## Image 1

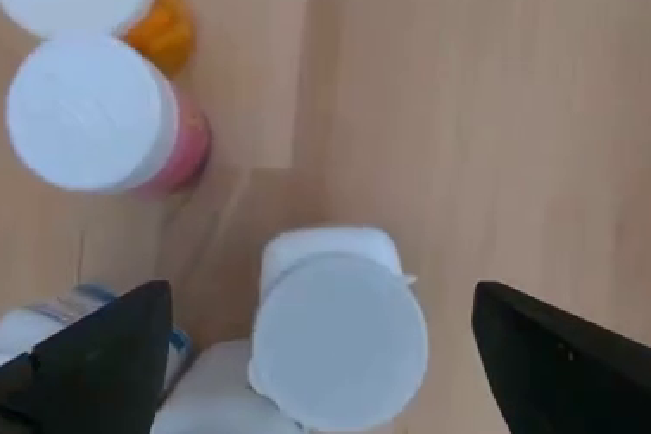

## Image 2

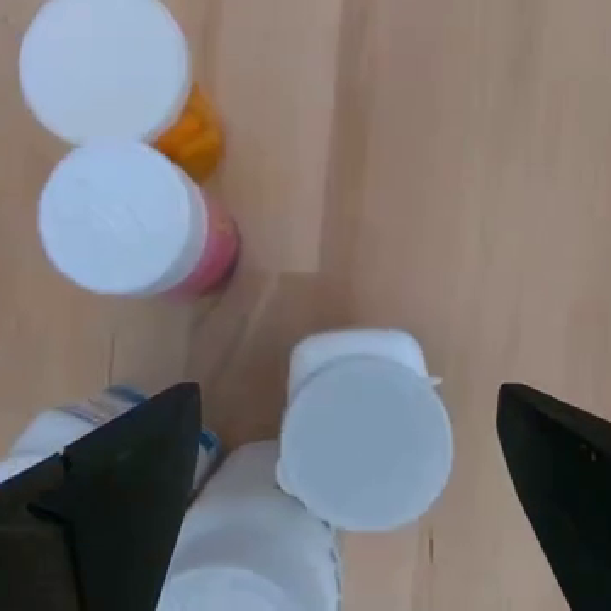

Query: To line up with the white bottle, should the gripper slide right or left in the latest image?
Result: Left
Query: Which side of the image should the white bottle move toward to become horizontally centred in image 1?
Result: Right
